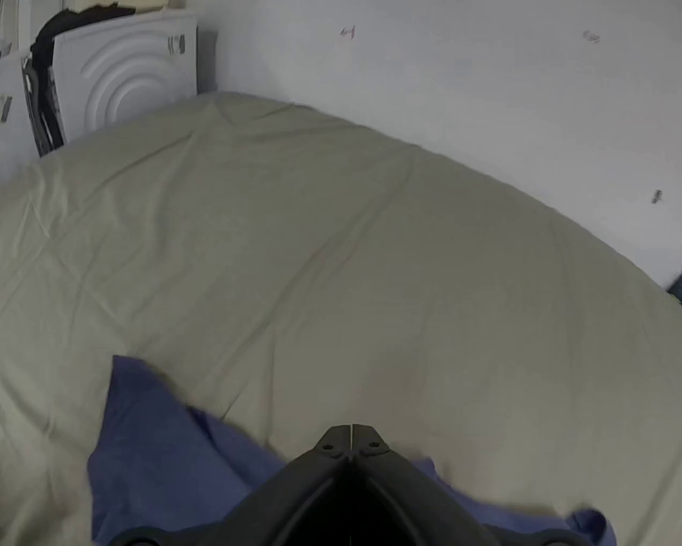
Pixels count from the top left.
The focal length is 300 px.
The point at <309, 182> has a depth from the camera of 0.464 m.
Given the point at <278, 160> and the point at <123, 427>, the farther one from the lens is the point at <278, 160>.
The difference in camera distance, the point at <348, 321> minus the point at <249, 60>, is -0.678 m.
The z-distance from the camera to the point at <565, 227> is 0.549 m.
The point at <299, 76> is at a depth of 0.899 m.
